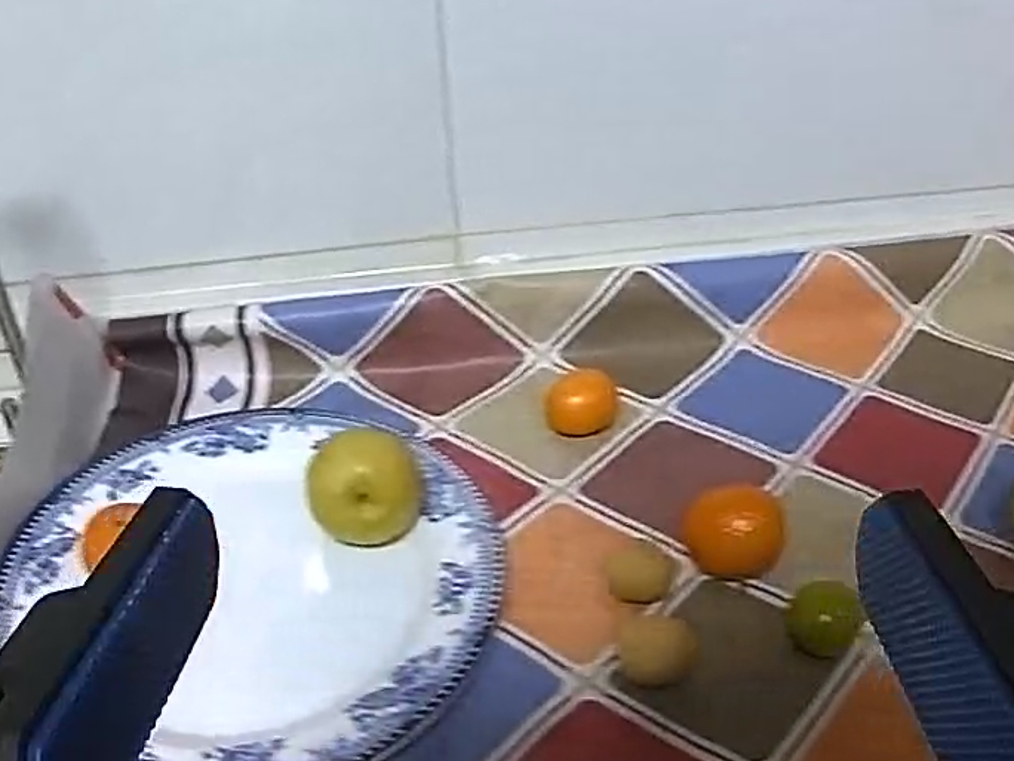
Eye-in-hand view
Assuming x increases rightward, does the blue-and-white plate at pixel (312, 700) have a larger x-coordinate than the image's centre pixel?
no
To slip past the blue-and-white plate at pixel (312, 700) without contact, should the gripper travel along the right or left part of the frame?
right
